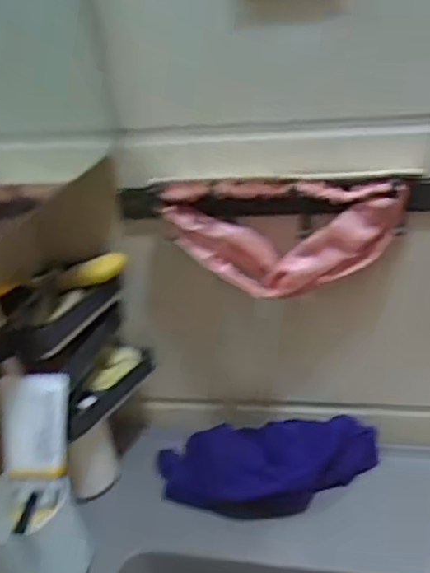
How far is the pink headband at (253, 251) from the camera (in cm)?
56.5
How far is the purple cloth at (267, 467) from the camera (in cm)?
64.8
